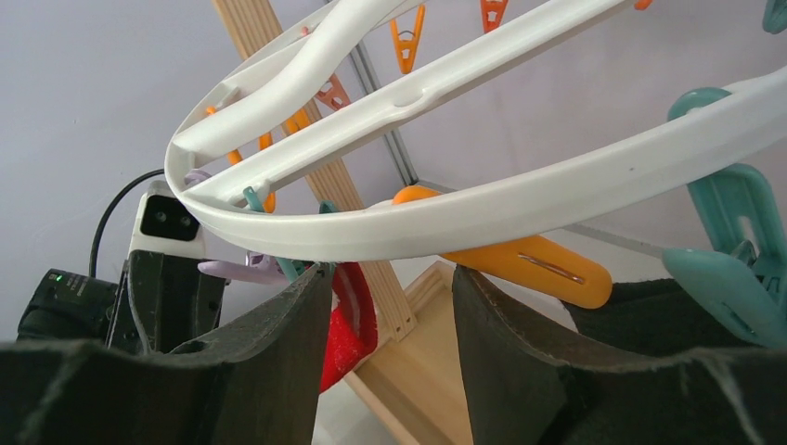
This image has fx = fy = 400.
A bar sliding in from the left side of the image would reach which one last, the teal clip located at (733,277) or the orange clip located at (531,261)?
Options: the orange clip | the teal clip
the teal clip
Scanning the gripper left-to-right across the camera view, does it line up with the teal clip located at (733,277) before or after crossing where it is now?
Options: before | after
after
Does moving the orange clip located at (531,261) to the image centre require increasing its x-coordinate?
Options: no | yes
no
